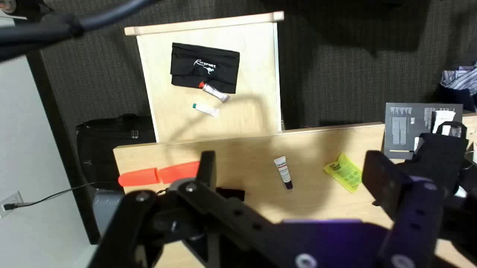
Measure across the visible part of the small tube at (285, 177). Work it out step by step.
Actual size: about 8.2 cm
Opposite edges: (279, 157), (289, 189)
Size in pixels = sqrt((289 - 279)^2 + (189 - 157)^2) = 34 px
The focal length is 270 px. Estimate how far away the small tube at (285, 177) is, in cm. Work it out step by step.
Depth = focal length * actual size / size in pixels = 270 * 8.2 / 34 = 65.1 cm
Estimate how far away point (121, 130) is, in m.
1.33
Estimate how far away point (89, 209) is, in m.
1.57
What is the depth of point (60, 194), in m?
1.41
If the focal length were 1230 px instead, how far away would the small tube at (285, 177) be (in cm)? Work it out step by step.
Depth = focal length * actual size / size in pixels = 1230 * 8.2 / 34 = 296.6 cm
